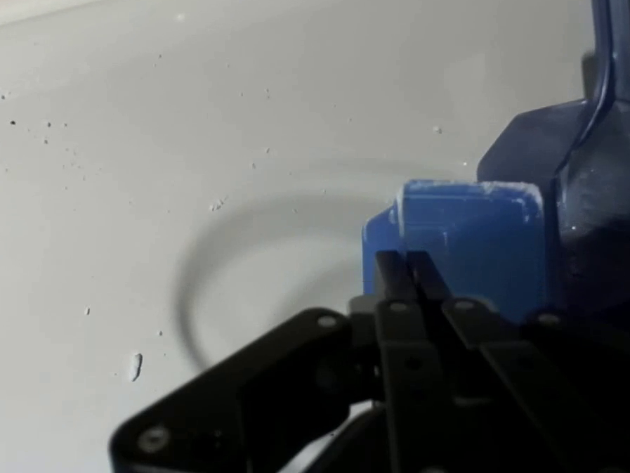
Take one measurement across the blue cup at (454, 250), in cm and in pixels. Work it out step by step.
Actual size ≈ 6.3 cm
Endpoints: (362, 248), (545, 252)
Apparent size = √((545 − 362)² + (252 − 248)²) = 183 px
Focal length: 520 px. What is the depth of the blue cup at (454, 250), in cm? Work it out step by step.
Depth = focal length × actual size ÷ apparent size = 520 × 6.3 ÷ 183 = 17.9 cm
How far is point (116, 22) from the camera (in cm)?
20.7
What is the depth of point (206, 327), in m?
0.239
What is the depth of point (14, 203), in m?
0.210
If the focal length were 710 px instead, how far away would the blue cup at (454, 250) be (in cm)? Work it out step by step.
Depth = focal length × actual size ÷ apparent size = 710 × 6.3 ÷ 183 = 24.4 cm
